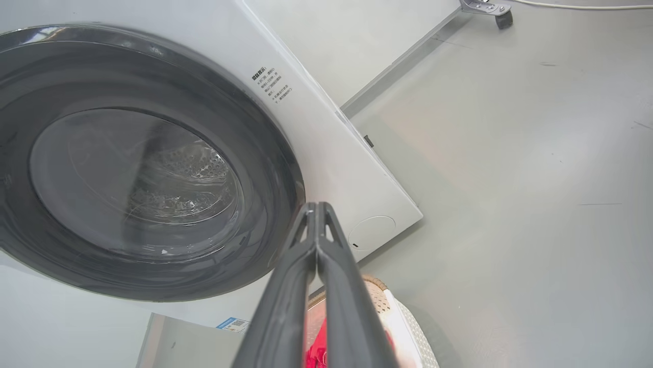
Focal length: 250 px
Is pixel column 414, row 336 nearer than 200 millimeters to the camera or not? no
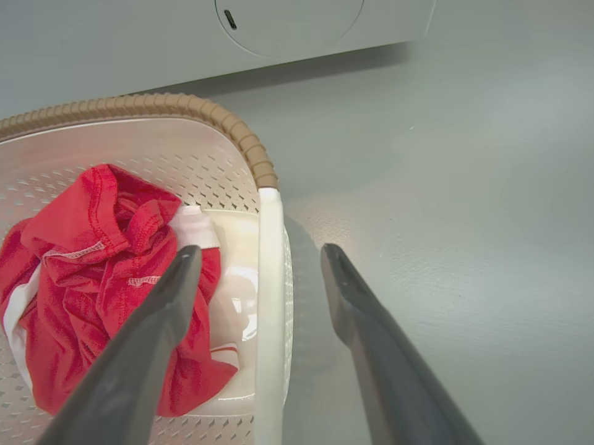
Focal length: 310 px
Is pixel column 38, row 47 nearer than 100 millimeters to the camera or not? no
